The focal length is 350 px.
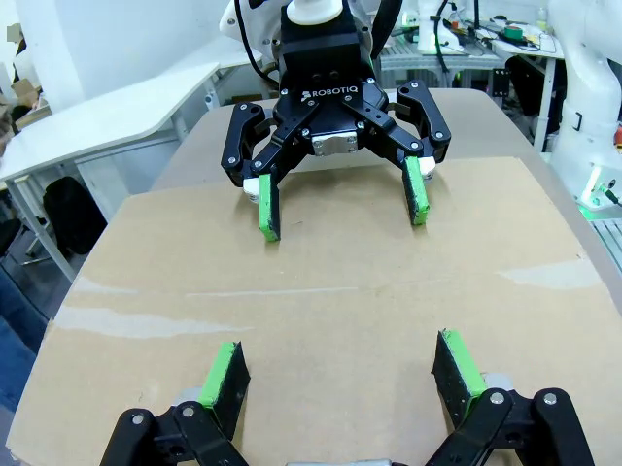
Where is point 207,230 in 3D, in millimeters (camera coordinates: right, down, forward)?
(-71, -5, 235)

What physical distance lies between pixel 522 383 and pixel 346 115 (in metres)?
0.187

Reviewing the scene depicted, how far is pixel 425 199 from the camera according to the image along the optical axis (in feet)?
0.647

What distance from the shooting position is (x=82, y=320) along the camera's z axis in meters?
0.185

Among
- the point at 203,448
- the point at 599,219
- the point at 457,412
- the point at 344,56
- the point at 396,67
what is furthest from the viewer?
the point at 396,67

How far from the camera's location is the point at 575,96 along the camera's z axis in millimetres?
454

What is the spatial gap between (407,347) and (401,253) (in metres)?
0.061

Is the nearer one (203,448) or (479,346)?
(203,448)

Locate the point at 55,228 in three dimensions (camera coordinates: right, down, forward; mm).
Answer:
(-1451, -56, 1645)

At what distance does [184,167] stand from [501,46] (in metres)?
1.695

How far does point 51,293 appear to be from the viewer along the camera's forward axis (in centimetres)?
166.2

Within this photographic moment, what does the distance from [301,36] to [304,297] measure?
0.545 ft

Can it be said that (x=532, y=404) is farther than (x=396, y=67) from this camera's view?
No

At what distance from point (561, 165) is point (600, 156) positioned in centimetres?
8.6

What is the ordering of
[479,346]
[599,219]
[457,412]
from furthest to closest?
[599,219] > [479,346] > [457,412]

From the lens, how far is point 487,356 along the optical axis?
0.441 ft

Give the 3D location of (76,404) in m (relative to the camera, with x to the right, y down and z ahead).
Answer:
(-0.118, 0.084, 0.136)

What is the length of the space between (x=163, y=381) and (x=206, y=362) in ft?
0.078

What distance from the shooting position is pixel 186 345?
16.7cm

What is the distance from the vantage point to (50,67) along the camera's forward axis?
1128 millimetres

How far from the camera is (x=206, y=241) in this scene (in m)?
0.227

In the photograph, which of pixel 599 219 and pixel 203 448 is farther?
pixel 599 219

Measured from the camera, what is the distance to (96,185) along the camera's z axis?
1423 millimetres
